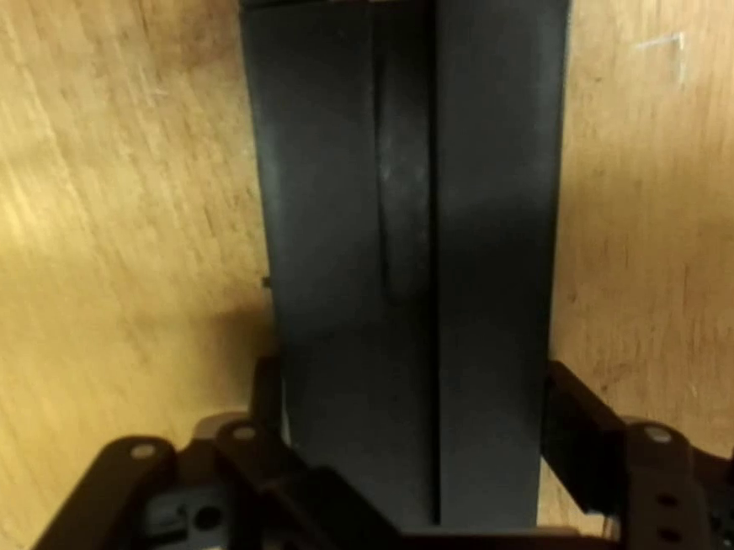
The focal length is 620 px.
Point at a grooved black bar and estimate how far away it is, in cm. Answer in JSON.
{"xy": [501, 36], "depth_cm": 12.4}
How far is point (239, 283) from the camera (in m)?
0.16
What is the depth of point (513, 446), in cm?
15.9
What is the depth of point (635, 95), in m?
0.14
